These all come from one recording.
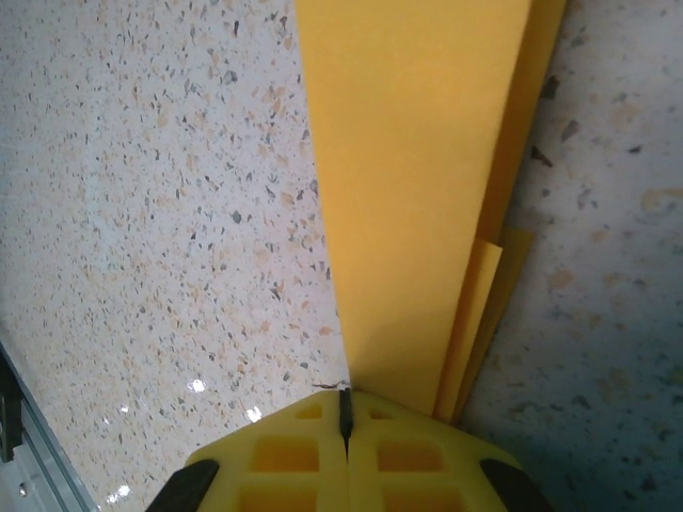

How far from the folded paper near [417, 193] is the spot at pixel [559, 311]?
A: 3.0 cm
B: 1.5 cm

A

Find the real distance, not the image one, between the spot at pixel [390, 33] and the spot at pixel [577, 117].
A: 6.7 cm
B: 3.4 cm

B

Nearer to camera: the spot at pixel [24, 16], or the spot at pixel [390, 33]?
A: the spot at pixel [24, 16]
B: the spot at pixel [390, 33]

B

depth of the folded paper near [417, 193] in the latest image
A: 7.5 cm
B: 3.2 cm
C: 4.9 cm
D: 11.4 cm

A

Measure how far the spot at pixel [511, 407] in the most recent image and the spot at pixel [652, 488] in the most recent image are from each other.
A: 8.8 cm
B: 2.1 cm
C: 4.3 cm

B

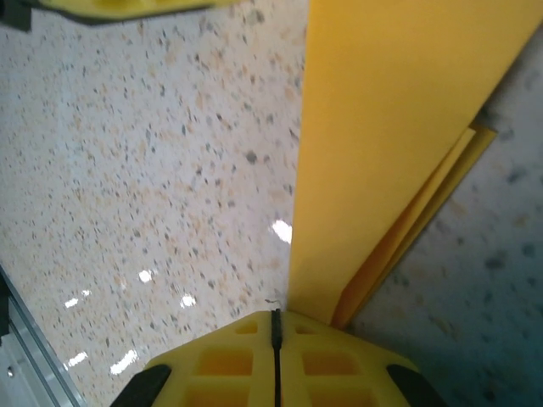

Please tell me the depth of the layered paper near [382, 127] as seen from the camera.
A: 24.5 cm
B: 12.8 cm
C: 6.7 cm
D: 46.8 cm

C

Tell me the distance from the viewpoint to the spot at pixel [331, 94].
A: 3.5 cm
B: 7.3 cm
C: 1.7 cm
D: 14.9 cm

B

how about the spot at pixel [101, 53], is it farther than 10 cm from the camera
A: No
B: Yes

B

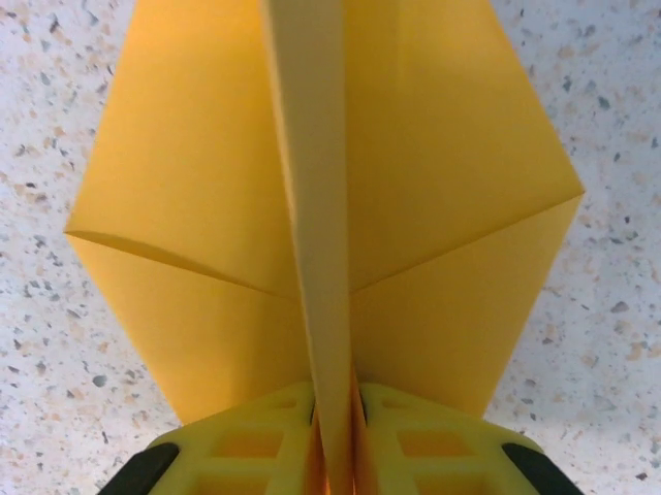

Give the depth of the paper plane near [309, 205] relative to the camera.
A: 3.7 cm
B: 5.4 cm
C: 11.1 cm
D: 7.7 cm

B

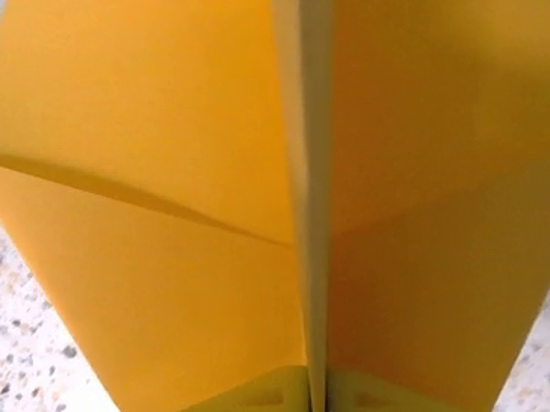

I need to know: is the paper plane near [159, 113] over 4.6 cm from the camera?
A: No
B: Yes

B

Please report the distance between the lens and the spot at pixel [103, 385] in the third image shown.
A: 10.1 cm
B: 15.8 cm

A

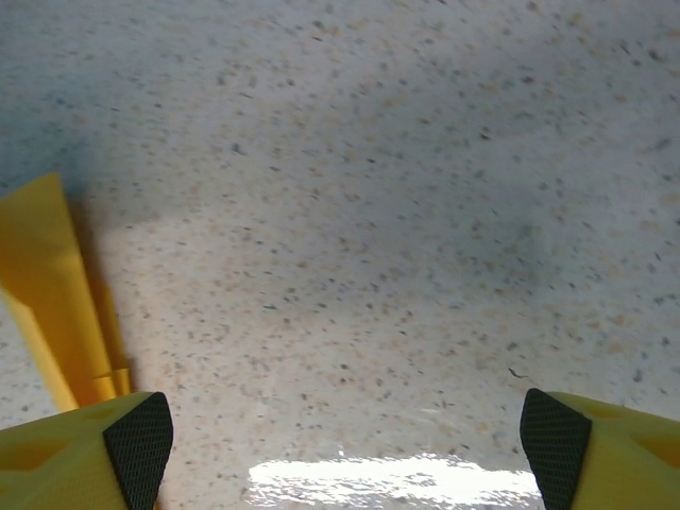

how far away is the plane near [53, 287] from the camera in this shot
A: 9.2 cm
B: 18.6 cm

B

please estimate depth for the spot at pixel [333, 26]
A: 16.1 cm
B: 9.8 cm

A

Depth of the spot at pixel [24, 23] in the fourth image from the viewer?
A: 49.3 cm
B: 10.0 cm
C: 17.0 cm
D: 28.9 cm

B

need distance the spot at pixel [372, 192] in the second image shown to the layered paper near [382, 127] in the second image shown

1.3 cm

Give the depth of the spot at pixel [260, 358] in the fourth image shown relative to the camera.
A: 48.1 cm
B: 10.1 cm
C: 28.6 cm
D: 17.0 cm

B

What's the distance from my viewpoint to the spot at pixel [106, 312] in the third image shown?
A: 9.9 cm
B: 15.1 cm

A

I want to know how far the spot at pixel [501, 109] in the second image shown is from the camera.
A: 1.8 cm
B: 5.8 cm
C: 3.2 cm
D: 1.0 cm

B

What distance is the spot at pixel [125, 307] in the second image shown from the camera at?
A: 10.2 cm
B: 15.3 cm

B

